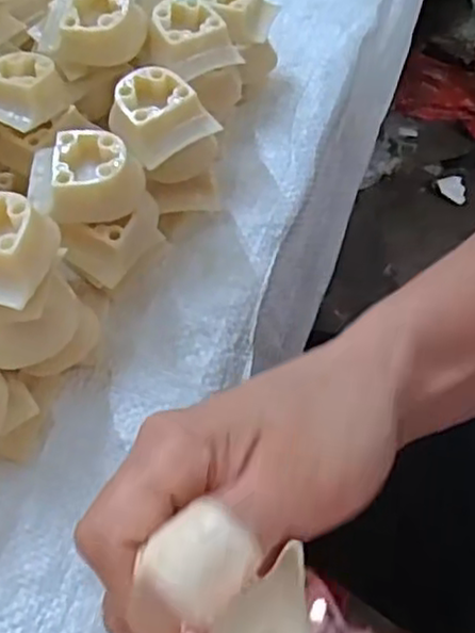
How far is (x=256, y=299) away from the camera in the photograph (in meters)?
0.337

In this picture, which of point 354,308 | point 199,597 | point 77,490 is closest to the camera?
point 199,597

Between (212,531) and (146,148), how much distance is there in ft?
0.573

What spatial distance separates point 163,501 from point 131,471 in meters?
0.013

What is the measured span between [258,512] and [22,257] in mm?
123

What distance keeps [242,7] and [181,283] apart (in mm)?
146

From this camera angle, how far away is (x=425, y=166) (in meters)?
1.306

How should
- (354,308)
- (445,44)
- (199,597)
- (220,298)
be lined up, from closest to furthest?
(199,597), (220,298), (354,308), (445,44)

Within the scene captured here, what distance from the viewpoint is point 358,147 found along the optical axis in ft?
1.473

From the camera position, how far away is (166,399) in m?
0.305

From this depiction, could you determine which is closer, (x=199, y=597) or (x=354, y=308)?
(x=199, y=597)

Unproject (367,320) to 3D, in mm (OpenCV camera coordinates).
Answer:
(43, 0, 246)

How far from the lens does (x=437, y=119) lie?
1.331 m

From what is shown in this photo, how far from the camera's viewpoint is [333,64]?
1.331 feet

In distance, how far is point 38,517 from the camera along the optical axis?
10.99 inches

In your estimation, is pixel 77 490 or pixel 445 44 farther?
pixel 445 44

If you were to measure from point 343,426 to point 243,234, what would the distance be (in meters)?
0.156

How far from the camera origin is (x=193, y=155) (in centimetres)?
32.2

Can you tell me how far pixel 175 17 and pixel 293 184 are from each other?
0.325ft

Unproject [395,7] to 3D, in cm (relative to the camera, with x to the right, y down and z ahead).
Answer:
(10.0, -19.7, 46.1)

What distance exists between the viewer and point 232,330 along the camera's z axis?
326 mm

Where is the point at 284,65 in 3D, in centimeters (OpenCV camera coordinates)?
(2.6, -14.1, 40.4)
